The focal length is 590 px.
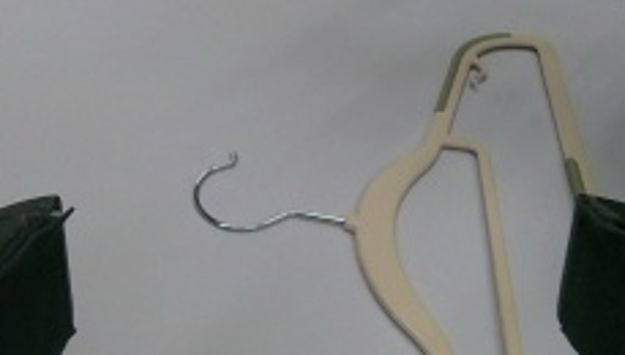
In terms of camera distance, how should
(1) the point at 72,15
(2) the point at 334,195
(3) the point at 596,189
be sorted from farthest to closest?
(1) the point at 72,15, (3) the point at 596,189, (2) the point at 334,195

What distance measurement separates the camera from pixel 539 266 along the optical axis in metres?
0.287

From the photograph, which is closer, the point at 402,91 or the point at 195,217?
the point at 195,217

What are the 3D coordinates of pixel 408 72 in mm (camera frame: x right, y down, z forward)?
(61, -69, 399)

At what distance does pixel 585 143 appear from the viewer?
1.188ft

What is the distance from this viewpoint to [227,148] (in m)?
0.322

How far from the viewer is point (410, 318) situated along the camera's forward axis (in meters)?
0.253

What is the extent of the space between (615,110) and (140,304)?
0.315 metres

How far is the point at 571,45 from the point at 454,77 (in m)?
0.112

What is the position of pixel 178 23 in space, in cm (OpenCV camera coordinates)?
(-9.5, -10.9, 41.3)

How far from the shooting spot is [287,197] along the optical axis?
0.300 m

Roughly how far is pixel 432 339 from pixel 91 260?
0.493 ft

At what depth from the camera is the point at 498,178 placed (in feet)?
1.084

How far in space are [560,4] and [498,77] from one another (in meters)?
0.140

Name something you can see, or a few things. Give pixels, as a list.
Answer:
- hanger (440, 203)

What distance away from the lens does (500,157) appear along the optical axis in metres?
0.344

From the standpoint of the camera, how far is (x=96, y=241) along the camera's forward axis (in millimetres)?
263

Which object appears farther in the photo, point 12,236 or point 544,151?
point 544,151
